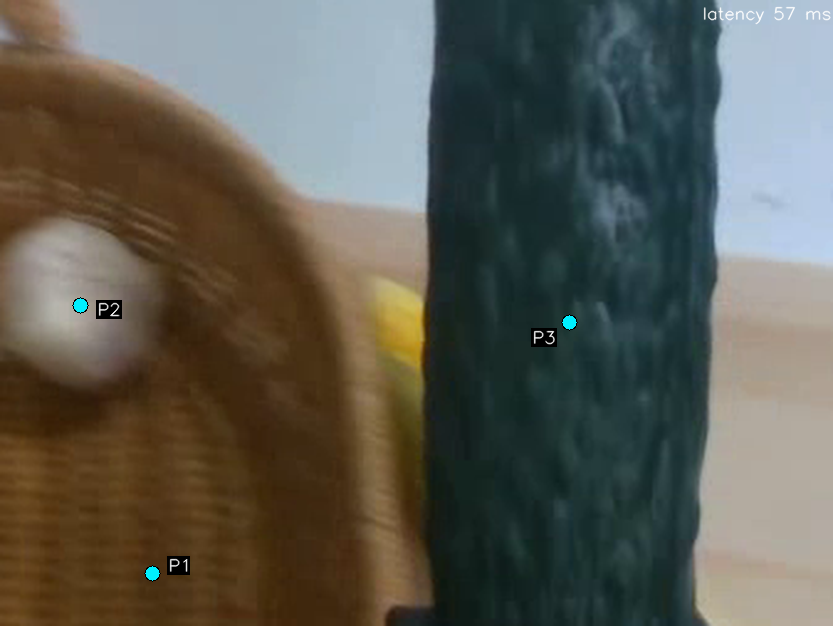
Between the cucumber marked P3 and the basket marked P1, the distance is 29.7 centimetres.
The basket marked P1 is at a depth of 42.5 centimetres.
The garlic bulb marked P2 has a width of 4.8 centimetres.
